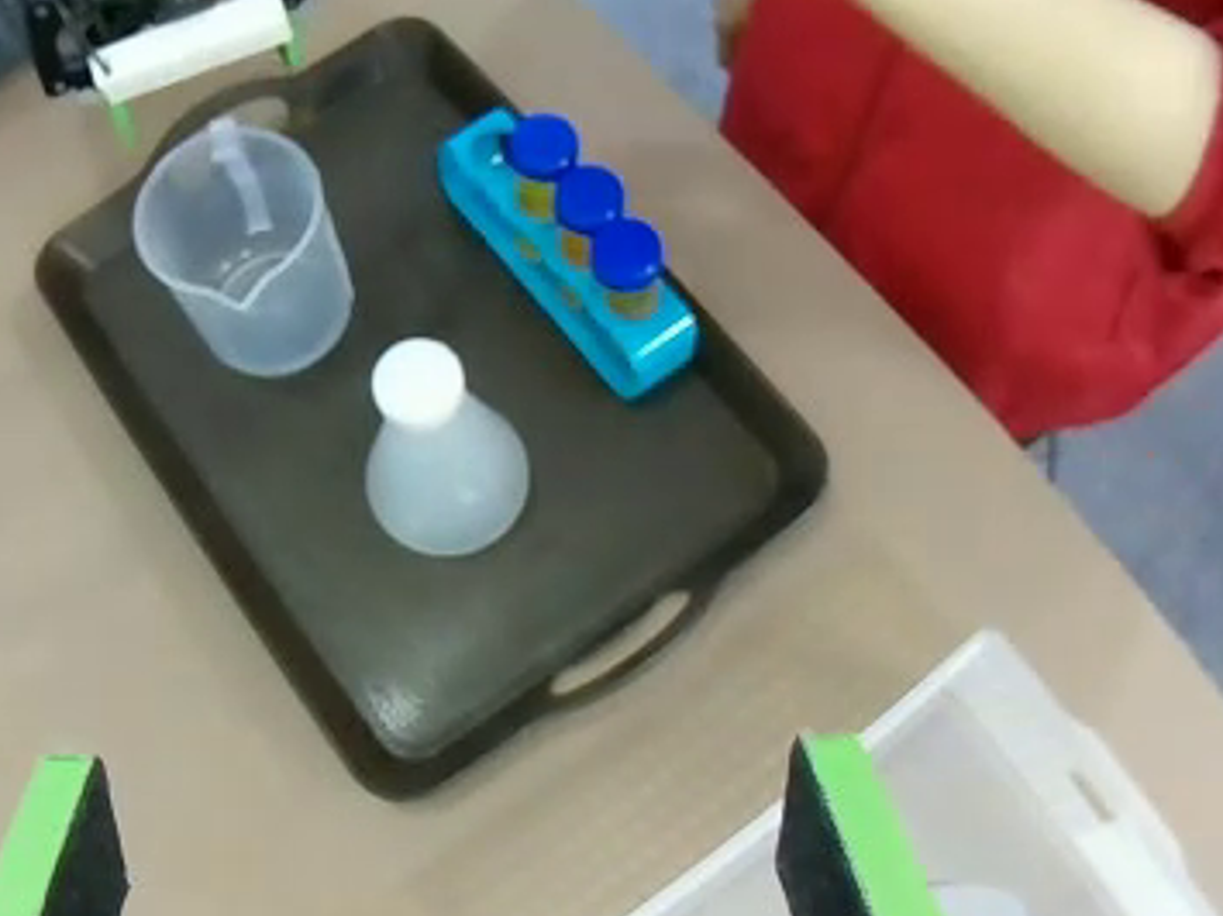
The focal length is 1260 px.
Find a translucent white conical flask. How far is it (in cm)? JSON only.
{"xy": [449, 459], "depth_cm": 55.8}
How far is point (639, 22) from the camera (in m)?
1.868
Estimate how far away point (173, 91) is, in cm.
78.2
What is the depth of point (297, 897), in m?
0.590
